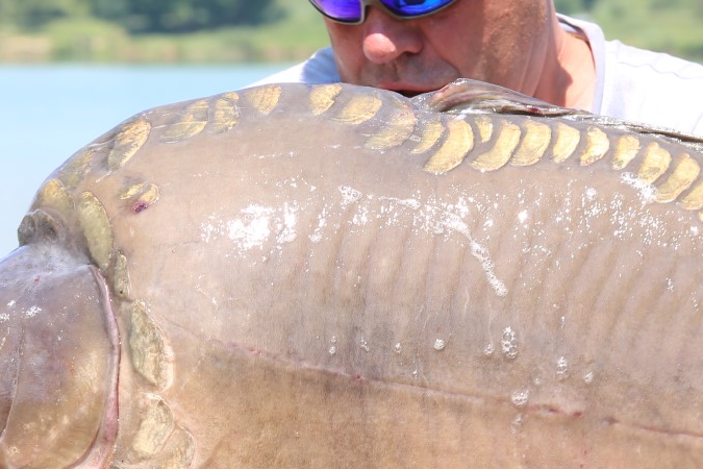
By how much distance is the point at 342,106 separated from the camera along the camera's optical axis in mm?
1943

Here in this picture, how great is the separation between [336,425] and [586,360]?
10.5 inches

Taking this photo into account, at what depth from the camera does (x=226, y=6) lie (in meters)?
43.2

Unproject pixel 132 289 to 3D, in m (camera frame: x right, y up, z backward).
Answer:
(-0.23, -0.06, -1.87)

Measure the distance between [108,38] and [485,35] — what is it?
130 feet

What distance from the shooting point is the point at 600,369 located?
5.94 feet

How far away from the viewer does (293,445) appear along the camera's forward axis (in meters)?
1.83

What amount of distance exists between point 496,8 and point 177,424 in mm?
1138

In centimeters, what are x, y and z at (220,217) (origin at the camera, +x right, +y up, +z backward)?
(-14, 2, -187)

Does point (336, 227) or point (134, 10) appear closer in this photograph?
point (336, 227)

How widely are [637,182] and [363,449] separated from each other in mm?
409

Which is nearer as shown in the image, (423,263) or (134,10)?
(423,263)

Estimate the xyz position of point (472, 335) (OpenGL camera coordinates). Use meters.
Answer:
(0.12, -0.10, -1.82)

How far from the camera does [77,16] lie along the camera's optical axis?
48890mm

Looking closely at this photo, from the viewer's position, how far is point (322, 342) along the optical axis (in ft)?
6.01

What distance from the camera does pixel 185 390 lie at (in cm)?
183

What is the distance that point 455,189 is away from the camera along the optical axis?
1863 mm

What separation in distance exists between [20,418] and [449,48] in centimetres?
110

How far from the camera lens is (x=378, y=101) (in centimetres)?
195

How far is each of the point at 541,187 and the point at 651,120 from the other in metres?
0.99

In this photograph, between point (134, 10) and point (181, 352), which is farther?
point (134, 10)
